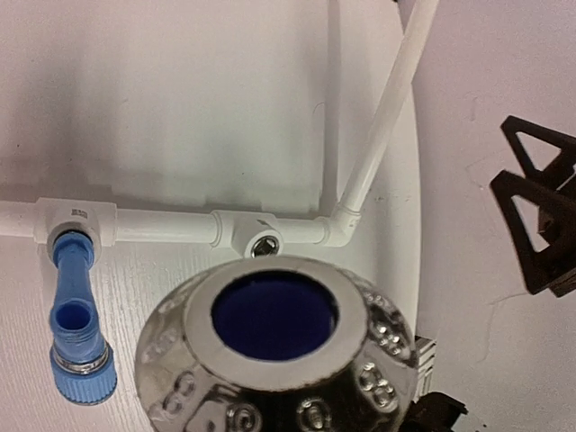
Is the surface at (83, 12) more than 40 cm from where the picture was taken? No.
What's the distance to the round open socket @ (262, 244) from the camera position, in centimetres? 25.0 cm.
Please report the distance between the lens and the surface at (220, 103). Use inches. 11.3 in.
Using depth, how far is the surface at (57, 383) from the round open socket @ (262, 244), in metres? 0.182 m.
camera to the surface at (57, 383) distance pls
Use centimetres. 11.5 cm.
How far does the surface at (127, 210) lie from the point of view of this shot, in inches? 8.6 in.
